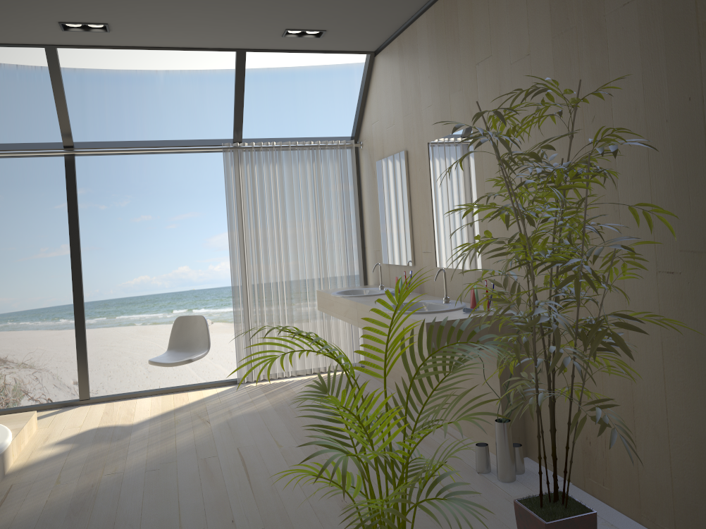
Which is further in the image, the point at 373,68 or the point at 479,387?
the point at 373,68

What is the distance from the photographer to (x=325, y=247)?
18.3ft

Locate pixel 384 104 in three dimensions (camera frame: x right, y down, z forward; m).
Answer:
(0.26, -1.31, 5.03)

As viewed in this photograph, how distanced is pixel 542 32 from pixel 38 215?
542 inches

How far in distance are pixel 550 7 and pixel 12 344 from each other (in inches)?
559

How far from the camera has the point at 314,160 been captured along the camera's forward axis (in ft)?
18.4

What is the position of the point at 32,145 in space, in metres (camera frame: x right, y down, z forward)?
(-2.60, -0.97, 5.01)

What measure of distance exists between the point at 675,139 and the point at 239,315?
3923 mm

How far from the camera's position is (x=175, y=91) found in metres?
15.1

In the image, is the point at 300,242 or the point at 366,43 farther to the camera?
the point at 300,242

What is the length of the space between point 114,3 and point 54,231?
11859mm

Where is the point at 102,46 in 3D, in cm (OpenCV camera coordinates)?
(-184, -160, 451)

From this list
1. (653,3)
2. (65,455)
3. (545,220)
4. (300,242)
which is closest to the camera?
(545,220)

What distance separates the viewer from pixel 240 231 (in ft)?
17.7

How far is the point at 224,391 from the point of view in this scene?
5.29 m

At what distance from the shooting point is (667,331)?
2.35 m

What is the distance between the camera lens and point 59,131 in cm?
1425

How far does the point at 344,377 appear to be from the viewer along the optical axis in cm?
551

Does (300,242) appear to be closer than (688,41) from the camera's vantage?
No

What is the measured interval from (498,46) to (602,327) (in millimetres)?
1846

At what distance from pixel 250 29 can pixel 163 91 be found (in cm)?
1165

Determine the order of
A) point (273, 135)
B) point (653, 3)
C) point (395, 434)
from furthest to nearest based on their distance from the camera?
point (273, 135), point (653, 3), point (395, 434)

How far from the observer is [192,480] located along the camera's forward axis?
11.1 ft
